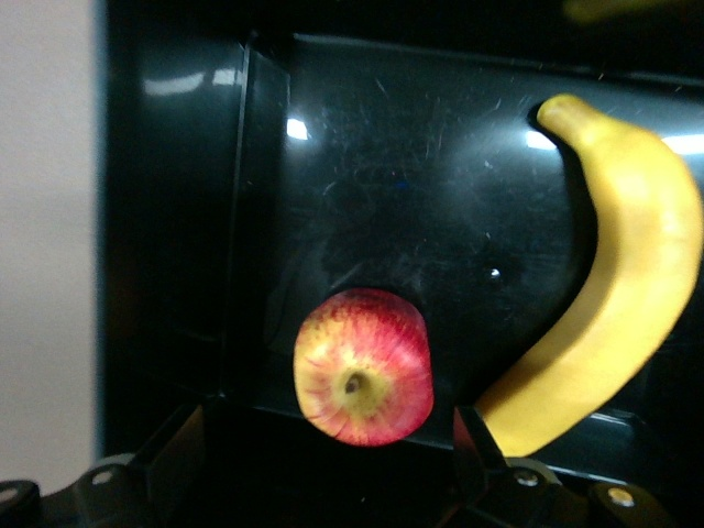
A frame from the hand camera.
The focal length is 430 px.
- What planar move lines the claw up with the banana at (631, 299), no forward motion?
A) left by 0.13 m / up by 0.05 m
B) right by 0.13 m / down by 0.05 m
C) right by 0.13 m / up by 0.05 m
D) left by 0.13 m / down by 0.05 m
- C)
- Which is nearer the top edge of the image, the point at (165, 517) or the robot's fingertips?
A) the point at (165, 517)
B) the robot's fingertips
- B)
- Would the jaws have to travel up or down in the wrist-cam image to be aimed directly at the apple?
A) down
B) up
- B)
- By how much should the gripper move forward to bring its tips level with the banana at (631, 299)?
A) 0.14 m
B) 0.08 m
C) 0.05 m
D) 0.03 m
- D)
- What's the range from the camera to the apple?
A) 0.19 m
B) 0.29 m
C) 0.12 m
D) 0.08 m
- A)
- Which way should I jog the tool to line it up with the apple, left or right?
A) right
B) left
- A)
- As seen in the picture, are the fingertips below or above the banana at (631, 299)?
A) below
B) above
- A)
